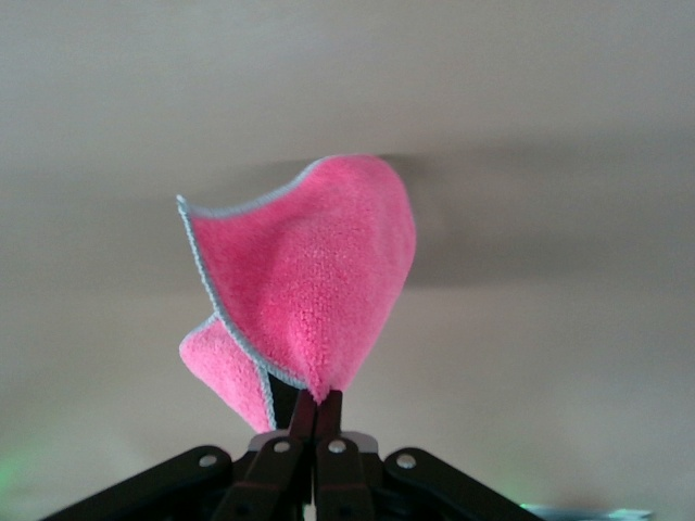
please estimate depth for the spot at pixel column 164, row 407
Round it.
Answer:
56 centimeters
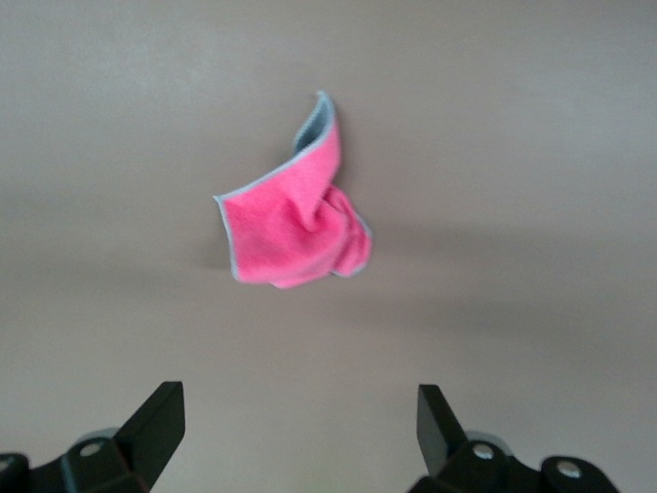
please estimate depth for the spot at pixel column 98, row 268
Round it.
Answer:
46 centimeters
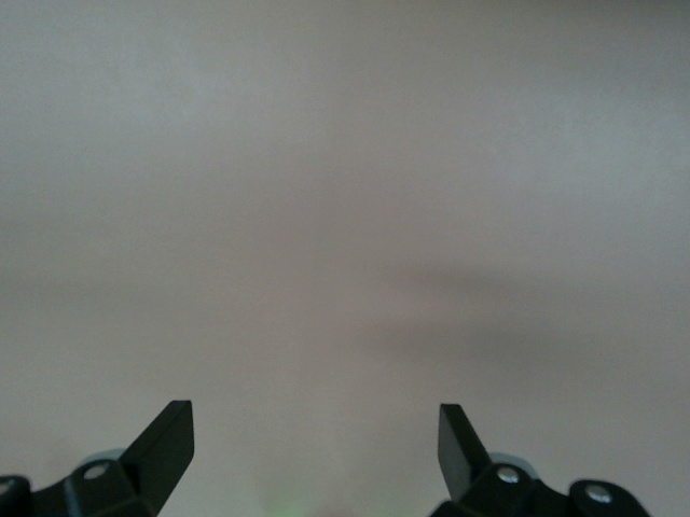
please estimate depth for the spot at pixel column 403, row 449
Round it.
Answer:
63 centimeters
